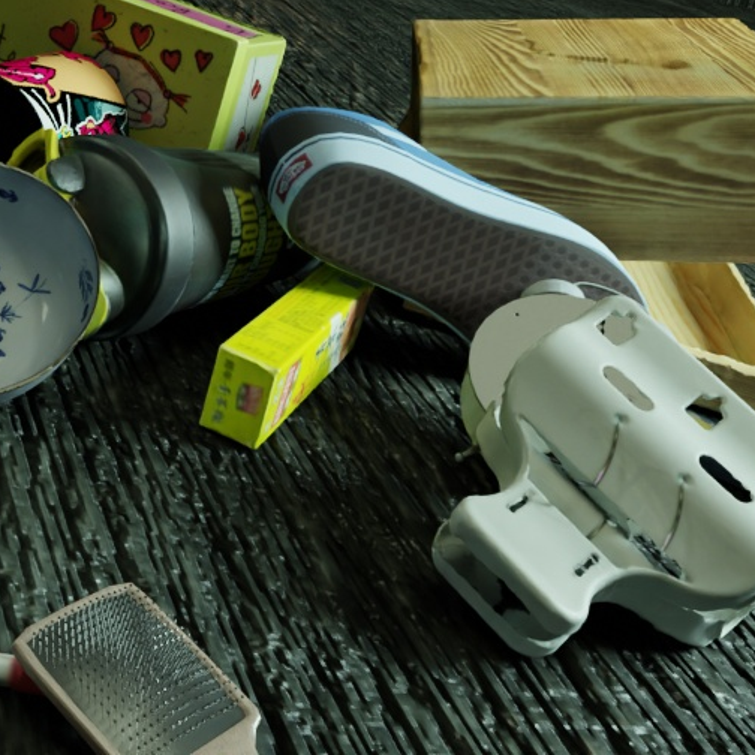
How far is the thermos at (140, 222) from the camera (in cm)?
68.5
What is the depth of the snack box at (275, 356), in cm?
64.1
